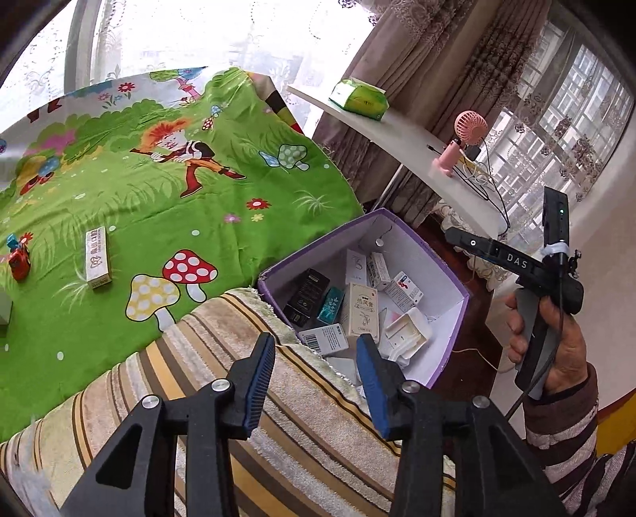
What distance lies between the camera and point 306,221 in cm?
35.4

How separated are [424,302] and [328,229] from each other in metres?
0.26

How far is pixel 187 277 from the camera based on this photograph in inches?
9.57

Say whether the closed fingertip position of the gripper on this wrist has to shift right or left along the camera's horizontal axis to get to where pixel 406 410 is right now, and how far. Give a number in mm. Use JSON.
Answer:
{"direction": "right", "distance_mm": 32}

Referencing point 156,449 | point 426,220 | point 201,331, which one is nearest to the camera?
point 156,449

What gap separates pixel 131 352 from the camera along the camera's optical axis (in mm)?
177

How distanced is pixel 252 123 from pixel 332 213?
241mm

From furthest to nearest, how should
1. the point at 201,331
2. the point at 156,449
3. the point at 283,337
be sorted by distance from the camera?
the point at 283,337 > the point at 201,331 > the point at 156,449

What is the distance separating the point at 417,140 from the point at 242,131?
0.52 metres

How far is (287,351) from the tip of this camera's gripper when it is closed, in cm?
5.4

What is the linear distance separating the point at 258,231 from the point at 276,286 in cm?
7.8

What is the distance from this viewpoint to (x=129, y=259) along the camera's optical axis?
22.6 centimetres

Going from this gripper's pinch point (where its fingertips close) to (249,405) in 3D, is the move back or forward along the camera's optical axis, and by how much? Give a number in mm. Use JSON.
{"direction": "back", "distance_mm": 61}

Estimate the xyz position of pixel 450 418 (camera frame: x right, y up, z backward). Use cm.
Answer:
(4.6, -4.8, -6.3)

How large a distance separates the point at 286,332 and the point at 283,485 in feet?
0.41

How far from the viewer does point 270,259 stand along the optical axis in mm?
287

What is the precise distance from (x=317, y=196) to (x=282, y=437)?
36.3 cm

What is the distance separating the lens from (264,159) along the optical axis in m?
0.37

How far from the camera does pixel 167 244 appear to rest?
0.26m

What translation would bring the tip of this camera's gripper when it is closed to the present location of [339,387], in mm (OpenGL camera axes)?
(19, -47, -36)

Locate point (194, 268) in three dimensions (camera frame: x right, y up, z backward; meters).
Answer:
(-0.134, 0.008, -0.252)

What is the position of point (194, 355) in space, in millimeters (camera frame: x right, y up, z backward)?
(-80, -54, -145)

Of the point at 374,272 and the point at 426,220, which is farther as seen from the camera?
the point at 426,220

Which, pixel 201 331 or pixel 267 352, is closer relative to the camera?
pixel 267 352

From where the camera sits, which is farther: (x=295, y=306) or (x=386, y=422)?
(x=295, y=306)

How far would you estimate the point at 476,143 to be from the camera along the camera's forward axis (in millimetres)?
438

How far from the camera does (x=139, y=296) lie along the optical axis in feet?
0.69
